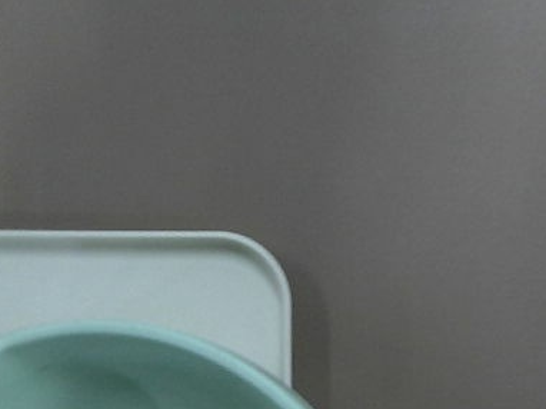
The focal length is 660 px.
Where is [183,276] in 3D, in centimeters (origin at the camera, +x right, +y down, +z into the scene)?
(-4.3, 3.5, 32.6)

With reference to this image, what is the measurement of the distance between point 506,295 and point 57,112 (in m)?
0.236

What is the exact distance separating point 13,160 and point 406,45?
20.2cm

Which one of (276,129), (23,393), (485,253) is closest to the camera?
(23,393)

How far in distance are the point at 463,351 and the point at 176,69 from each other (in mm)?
194

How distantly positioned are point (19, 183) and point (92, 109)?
5.3 cm

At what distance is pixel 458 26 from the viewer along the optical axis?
1.007ft

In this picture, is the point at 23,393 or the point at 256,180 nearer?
the point at 23,393

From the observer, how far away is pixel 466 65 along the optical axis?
1.003 feet

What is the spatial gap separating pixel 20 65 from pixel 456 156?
0.220 m

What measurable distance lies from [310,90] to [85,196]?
124 mm

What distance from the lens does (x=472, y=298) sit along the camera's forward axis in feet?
0.991

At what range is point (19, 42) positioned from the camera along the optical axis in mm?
348

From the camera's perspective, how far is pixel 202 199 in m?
0.328

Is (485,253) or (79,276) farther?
(79,276)

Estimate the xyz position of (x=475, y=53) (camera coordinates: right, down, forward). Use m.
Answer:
(0.094, -0.070, 0.305)

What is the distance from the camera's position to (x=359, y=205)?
1.028 feet

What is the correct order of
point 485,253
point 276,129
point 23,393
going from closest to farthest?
1. point 23,393
2. point 485,253
3. point 276,129

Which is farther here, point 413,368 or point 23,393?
point 413,368

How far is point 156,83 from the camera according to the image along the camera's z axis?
333 millimetres

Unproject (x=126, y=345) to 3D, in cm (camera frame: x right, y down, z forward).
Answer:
(-4.6, 4.4, 21.1)

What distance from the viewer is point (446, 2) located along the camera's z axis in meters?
0.308

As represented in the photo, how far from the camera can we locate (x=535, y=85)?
300mm
